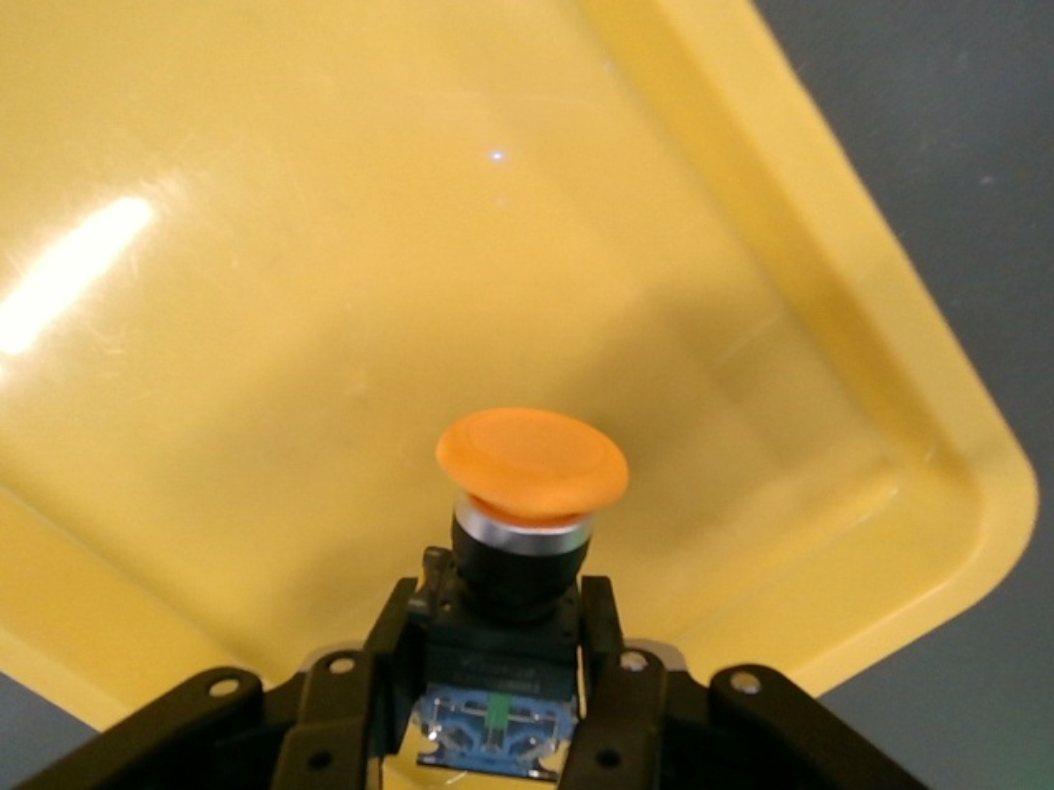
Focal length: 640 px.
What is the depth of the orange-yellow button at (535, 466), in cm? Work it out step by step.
True size ~ 4.0 cm
Opposite edges: (442, 466), (626, 466)
Apparent size = 626 - 442 = 184 px
Depth = focal length * true size / apparent size = 640 * 4.0 / 184 = 13.9 cm
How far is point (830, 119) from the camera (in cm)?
16.6
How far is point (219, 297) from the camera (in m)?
0.18
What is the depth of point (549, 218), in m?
0.17
